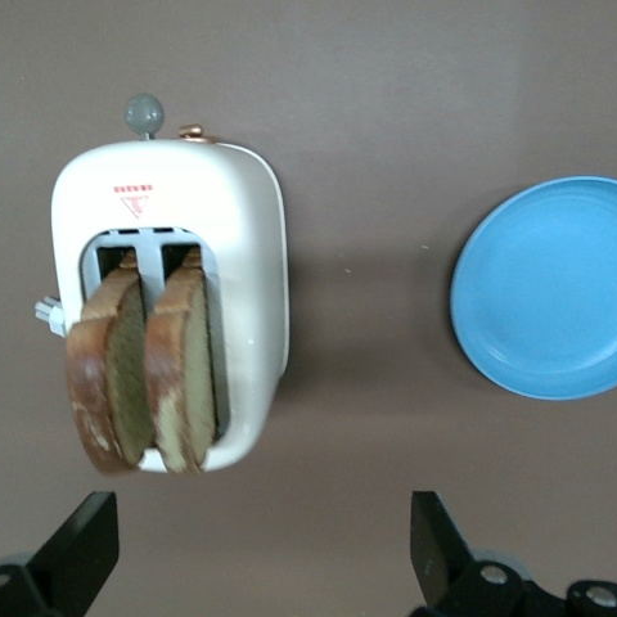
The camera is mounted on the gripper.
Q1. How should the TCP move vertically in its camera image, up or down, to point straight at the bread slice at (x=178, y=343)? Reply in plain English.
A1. Shift up, then it points at the bread slice at (x=178, y=343).

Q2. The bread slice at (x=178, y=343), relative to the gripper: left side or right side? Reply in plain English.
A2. Easy: left.

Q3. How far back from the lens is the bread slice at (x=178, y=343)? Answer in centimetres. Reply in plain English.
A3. Somewhere near 25.0 cm.

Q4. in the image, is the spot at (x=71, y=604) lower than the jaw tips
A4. Yes.

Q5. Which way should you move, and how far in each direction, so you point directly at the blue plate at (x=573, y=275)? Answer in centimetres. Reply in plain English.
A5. The offset is 25.6 cm to the right and 7.1 cm up.

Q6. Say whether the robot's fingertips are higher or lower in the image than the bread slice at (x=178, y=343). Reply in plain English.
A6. The robot's fingertips are lower in the image.

